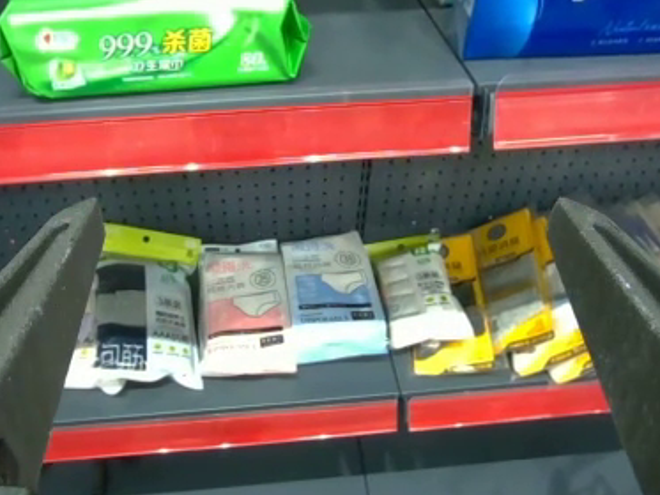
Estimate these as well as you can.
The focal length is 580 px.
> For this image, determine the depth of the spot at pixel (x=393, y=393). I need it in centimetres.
The spot at pixel (x=393, y=393) sits about 71.9 centimetres away.
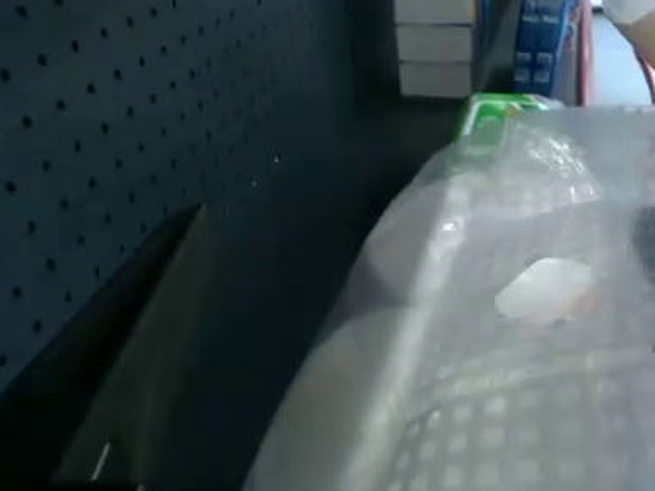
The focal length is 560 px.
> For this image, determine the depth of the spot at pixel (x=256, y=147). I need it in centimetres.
The spot at pixel (x=256, y=147) sits about 52.9 centimetres away.
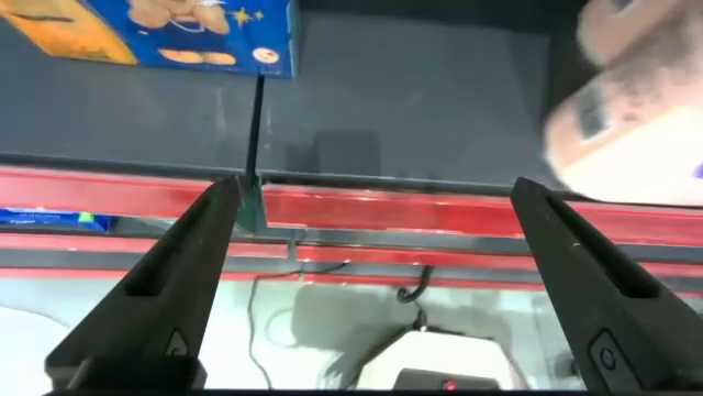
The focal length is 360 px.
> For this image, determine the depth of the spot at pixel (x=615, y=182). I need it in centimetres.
The spot at pixel (x=615, y=182) sits about 23.5 centimetres away.
